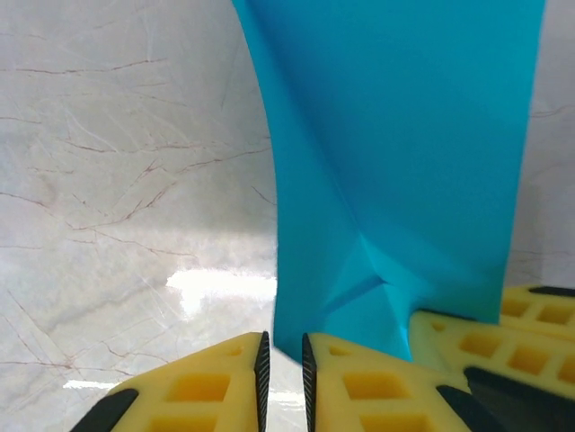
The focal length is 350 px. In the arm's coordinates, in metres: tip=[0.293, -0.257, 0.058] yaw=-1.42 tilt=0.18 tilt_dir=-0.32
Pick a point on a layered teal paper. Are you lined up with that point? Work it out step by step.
Layered teal paper: pixel (396, 101)
Where the gripper would land: (278, 300)
Gap right in the picture ~ 0.037 m
Gap up in the picture ~ 0.063 m
Picture right, in the arm's axes = (cos(yaw), sin(yaw)) = (cos(-1.42), sin(-1.42)) = (0.150, -0.989)
Picture up, in the arm's axes = (-sin(yaw), cos(yaw)) = (0.989, 0.150)
Move = gap right * picture right + gap up * picture up = 0.037 * (0.150, -0.989) + 0.063 * (0.989, 0.150) = (0.068, -0.027) m
Target = tip + move = (0.293, -0.257) + (0.068, -0.027) = (0.361, -0.284) m
Length of the move = sqrt(0.068**2 + (-0.027)**2) = 0.073 m
Lined up (within 0.02 m)? 0.073 >= 0.02, so no
